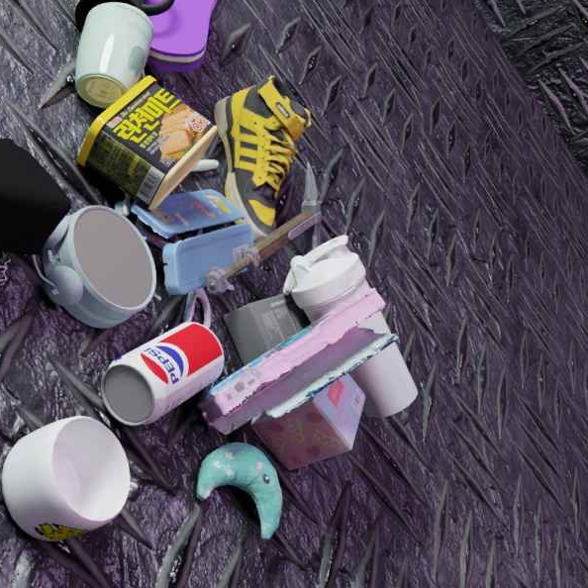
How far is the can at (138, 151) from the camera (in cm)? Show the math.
Edge pixels: (179, 98), (113, 184)
Actual span ≈ 12.1 cm
Span in the image = √((179 - 113)² + (184 - 98)²) = 108 px
Focal length ≈ 910 px
Depth = focal length · actual span / span in the image = 910 · 12.1 / 108 = 102.0 cm
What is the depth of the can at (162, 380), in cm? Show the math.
Edge pixels: (106, 409), (216, 336)
Actual span ≈ 13.2 cm
Span in the image = √((216 - 106)² + (409 - 336)²) = 132 px
Depth = focal length · actual span / span in the image = 910 · 13.2 / 132 = 91.0 cm
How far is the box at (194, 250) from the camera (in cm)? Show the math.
Edge pixels: (166, 198), (205, 285)
Actual span ≈ 11.3 cm
Span in the image = √((205 - 166)² + (285 - 198)²) = 95 px
Depth = focal length · actual span / span in the image = 910 · 11.3 / 95 = 108.2 cm
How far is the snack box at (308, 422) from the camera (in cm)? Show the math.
Edge pixels: (266, 445), (365, 395)
Actual span ≈ 12.9 cm
Span in the image = √((365 - 266)² + (445 - 395)²) = 111 px
Depth = focal length · actual span / span in the image = 910 · 12.9 / 111 = 105.8 cm
